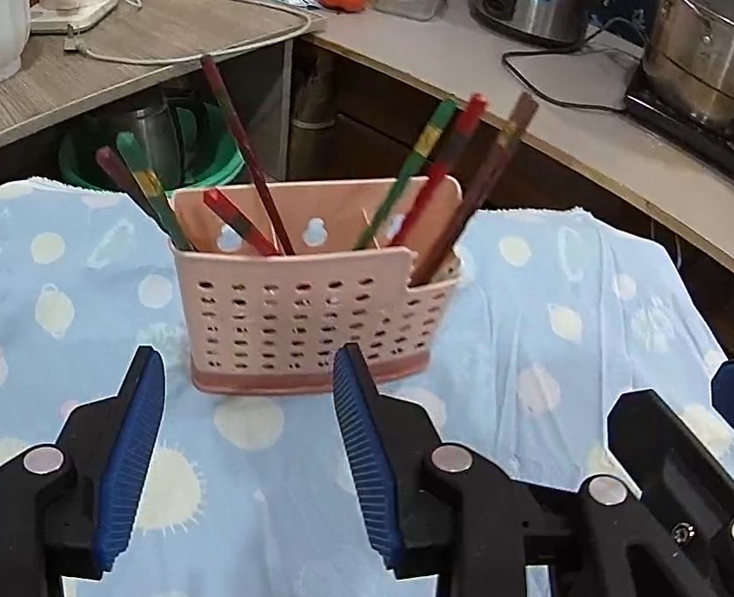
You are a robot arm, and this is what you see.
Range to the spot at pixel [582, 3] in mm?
From where the picture was taken, the spot at pixel [582, 3] is about 830 millimetres away.
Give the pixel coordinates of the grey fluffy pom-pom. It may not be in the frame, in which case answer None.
None
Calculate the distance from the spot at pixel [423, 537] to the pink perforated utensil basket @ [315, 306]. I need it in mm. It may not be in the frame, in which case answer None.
The distance from the spot at pixel [423, 537] to the pink perforated utensil basket @ [315, 306] is 257 millimetres.
